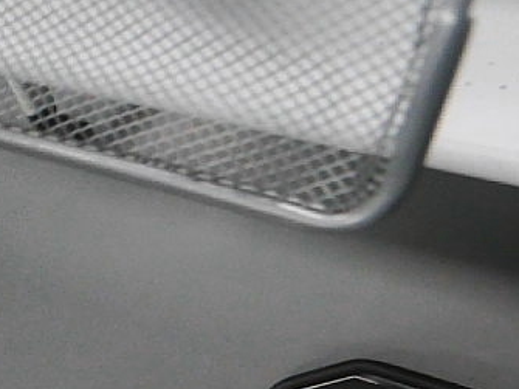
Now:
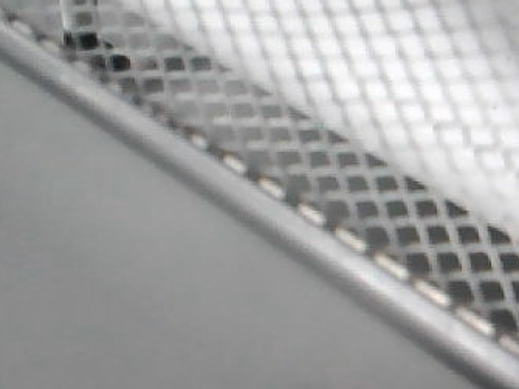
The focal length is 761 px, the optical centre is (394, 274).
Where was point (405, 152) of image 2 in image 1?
[151, 92]
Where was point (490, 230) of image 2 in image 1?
[218, 123]
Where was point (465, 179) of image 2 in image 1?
[189, 96]
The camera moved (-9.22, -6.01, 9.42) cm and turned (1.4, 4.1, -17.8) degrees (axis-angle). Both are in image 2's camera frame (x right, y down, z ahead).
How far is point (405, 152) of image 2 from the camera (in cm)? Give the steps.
In image 1: (151, 92)
Lens distortion: small
Corrected for the turn = (151, 92) rotated by (-1.4, -4.1, 17.8) degrees = (159, 32)
Parallax in x = 159 - 405 = -246 px
Pixels from centre = 159 - 394 = -235 px
Depth = (focal length * move right - pixels from centre * move ahead) / parallax = (761 * (-9.22) - (-235) * 9.42) / (-246) = (-7016.42 - (-2213.7)) / (-246) = -4802.72 / (-246) = 19.5 cm
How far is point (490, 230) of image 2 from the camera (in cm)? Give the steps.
In image 1: (218, 123)
Lens distortion: small
Corrected for the turn = (218, 123) rotated by (-1.4, -4.1, 17.8) degrees = (214, 84)
Parallax in x = 214 - 490 = -276 px
Pixels from centre = 214 - 394 = -180 px
Depth = (focal length * move right - pixels from centre * move ahead) / parallax = (761 * (-9.22) - (-180) * 9.42) / (-276) = (-7016.42 - (-1695.6)) / (-276) = -5320.82 / (-276) = 19.3 cm
